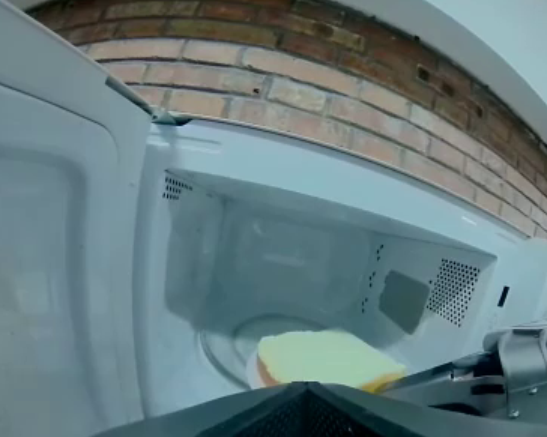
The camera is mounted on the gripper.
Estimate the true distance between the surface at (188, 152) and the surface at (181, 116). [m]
Roughly 0.023 m in a straight line.
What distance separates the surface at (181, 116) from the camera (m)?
0.132 m or so.
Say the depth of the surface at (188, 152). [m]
0.133 m or so.
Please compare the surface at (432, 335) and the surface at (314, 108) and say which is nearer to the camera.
The surface at (432, 335) is closest.
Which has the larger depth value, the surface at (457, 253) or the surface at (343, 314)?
The surface at (343, 314) is farther.
